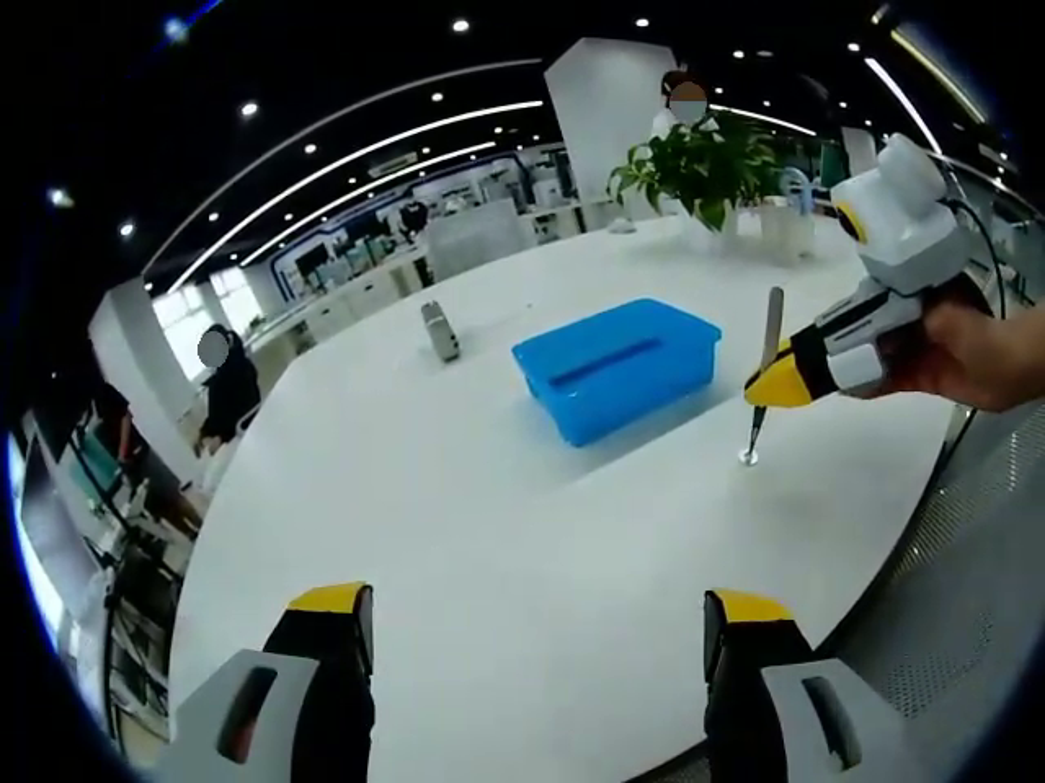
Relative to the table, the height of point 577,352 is 2.4cm.
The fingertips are 8.2cm off the table.
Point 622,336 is 2.1cm above the table.
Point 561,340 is 4.4cm above the table.
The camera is 19.8cm above the table.
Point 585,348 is 2.4cm above the table.
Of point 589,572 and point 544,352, point 544,352 is higher.
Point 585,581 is 0.0cm above the table.
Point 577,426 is 2.5cm above the table.
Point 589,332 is 4.0cm above the table.
